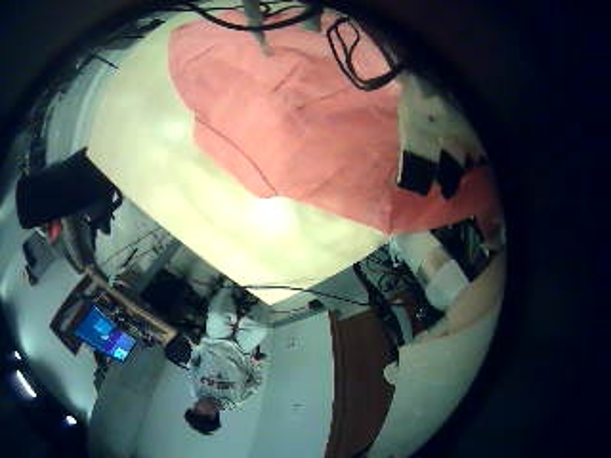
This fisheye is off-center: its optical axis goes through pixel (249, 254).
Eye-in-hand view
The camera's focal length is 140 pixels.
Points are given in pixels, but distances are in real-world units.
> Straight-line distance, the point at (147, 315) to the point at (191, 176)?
approximately 88.0 cm
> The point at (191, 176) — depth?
approximately 23.1 cm
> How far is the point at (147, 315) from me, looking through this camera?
approximately 71.5 cm
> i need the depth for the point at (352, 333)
approximately 116.5 cm
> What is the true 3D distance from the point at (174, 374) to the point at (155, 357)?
approximately 38.5 cm
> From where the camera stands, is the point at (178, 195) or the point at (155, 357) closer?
the point at (178, 195)
